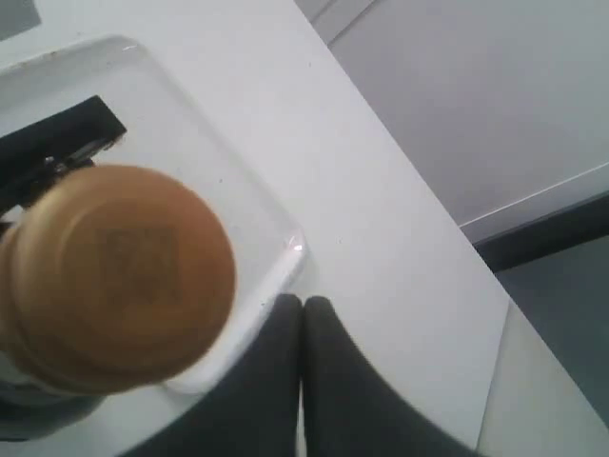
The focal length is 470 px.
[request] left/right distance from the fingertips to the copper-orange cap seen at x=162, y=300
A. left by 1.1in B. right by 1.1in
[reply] A
